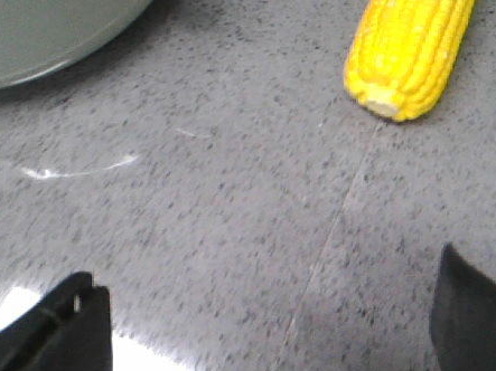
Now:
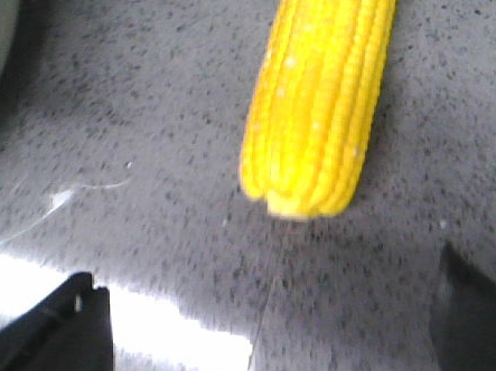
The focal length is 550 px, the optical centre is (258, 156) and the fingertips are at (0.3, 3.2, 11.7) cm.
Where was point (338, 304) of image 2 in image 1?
[411, 199]
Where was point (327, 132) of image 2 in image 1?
[425, 35]
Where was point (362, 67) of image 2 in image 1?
out of view
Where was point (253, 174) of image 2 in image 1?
[359, 64]
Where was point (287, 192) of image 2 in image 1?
[387, 77]
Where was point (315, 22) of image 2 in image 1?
out of view
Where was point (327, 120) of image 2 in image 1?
[426, 26]
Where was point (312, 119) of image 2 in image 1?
[414, 23]
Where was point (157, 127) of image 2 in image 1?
[274, 47]
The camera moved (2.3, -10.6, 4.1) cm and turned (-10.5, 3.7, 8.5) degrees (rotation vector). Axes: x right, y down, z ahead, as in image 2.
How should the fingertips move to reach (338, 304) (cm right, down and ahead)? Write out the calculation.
Match in image 1: (411, 199)
Lens distortion: small
Without the rotation = (411, 199) rotated by (10.5, -3.7, -8.5) degrees = (371, 78)
Disparity in y = 78 − 304 = -226 px
Pixels from centre = 78 − 156 = -78 px
Depth = (focal length × move down − pixels from centre × move ahead) / disparity = (550 × (-10.6) − (-78) × 4.1) / (-226) = (-5830 − (-319.8)) / (-226) = -5510.2 / (-226) = 24.4 cm
Right of the camera = (x − centre x) × depth / focal length = (338 − 258) × 24.4 / 550 = 3.5 cm
Down from the camera = (y − centre y) × depth / focal length = (304 − 156) × 24.4 / 550 = 6.6 cm
Offset = (right, down, depth) − fingertips = (3.5, 6.6, 24.4) − (0.3, 3.2, 11.7) = (3.2, 3.4, 12.7) cm
If I closed now, would that point be between the fingertips? no
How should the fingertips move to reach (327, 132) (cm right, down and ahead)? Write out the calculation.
Match in image 1: (425, 35)
Lens distortion: small
Without the rotation = (425, 35) rotated by (10.5, -3.7, -8.5) degrees = (368, -96)
Disparity in y = -96 − 132 = -228 px
Pixels from centre = -96 − 156 = -252 px
Depth = (focal length × move down − pixels from centre × move ahead) / disparity = (550 × (-10.6) − (-252) × 4.1) / (-228) = (-5830 − (-1033.2)) / (-228) = -4796.8 / (-228) = 21.0 cm
Right of the camera = (x − centre x) × depth / focal length = (327 − 258) × 21.0 / 550 = 2.6 cm
Down from the camera = (y − centre y) × depth / focal length = (132 − 156) × 21.0 / 550 = -0.9 cm
Offset = (right, down, depth) − fingertips = (2.6, -0.9, 21.0) − (0.3, 3.2, 11.7) = (2.3, -4.1, 9.3) cm
If I closed now, would that point be between the fingertips? no
